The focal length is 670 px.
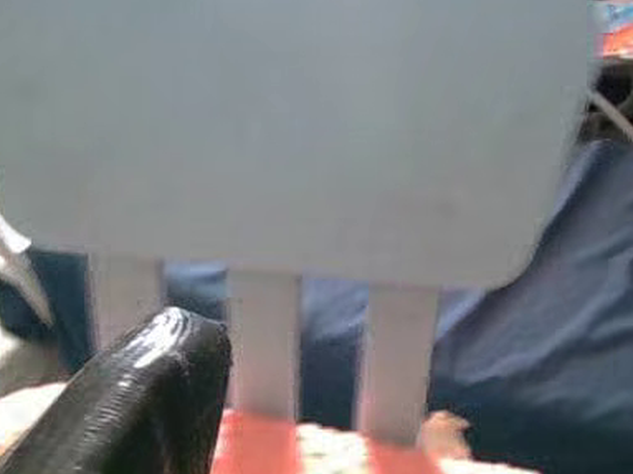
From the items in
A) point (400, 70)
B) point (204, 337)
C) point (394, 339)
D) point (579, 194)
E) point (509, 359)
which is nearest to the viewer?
point (204, 337)

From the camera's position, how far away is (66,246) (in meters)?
0.46

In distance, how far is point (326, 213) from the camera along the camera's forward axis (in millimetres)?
419

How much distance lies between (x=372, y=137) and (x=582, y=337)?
1.561 feet

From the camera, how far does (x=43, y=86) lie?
1.370ft

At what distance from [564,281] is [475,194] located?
0.48 metres

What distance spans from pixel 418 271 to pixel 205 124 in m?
0.15

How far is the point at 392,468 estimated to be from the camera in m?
0.43

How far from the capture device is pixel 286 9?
37.7cm

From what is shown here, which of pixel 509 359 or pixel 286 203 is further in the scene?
pixel 509 359

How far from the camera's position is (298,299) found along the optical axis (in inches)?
17.98

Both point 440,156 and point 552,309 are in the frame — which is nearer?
point 440,156

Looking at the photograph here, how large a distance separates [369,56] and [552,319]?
50.7 centimetres

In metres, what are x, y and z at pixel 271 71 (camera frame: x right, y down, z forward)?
(-0.024, -0.091, 0.391)

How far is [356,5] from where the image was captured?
370 mm

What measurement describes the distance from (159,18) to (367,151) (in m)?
0.13

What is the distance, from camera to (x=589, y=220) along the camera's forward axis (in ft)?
3.02

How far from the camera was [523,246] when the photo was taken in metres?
0.41

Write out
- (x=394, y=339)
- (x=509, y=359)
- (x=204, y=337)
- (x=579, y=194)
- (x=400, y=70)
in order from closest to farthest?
(x=204, y=337), (x=400, y=70), (x=394, y=339), (x=509, y=359), (x=579, y=194)

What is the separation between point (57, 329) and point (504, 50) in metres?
0.72

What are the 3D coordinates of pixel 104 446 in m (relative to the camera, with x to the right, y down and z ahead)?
(-0.020, 0.020, 0.067)

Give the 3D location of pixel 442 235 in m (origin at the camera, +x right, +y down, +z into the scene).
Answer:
(0.077, -0.001, 0.413)
